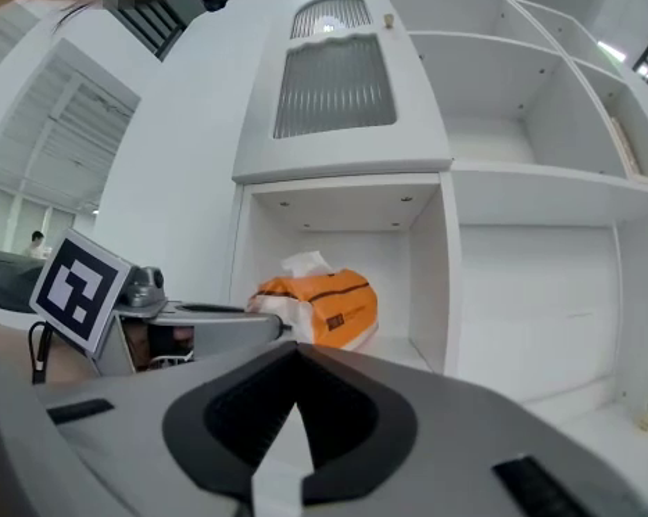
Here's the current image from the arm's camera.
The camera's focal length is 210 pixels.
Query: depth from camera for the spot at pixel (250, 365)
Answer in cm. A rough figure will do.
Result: 8 centimeters
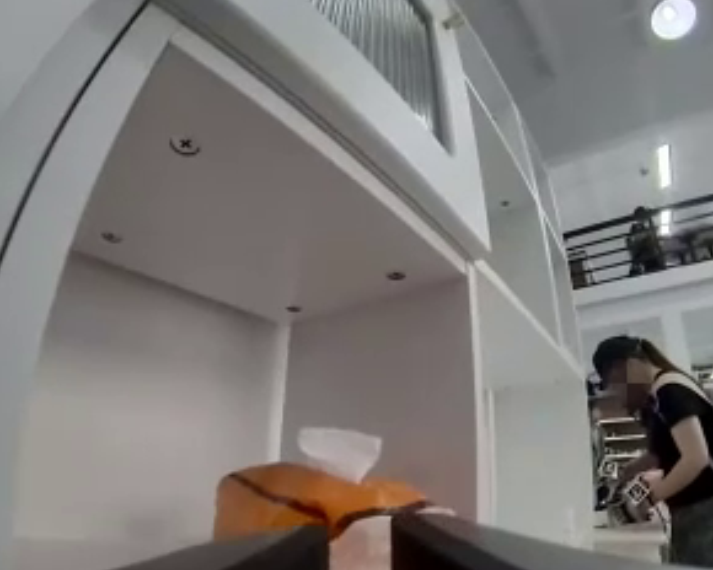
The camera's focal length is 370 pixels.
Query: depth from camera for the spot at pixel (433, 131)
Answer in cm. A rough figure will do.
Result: 29 centimeters
